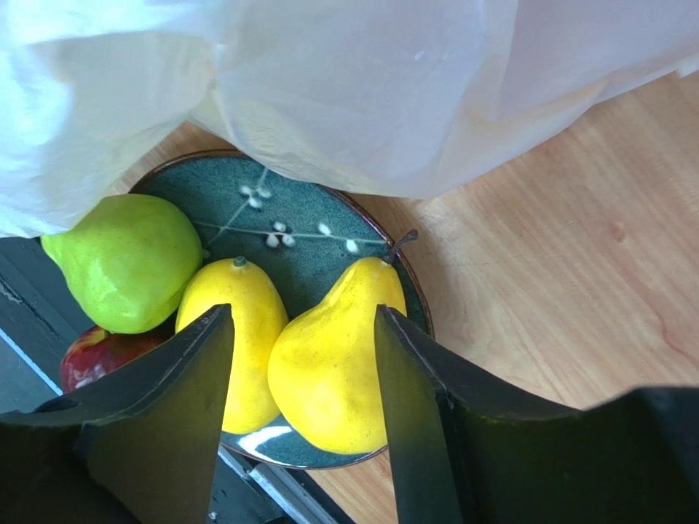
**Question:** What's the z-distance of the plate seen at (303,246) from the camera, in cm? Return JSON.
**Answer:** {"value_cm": 25.5}

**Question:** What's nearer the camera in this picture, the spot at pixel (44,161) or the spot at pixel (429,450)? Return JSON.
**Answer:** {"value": "spot at pixel (429,450)"}

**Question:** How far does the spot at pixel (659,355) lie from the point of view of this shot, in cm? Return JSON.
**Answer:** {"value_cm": 23.9}

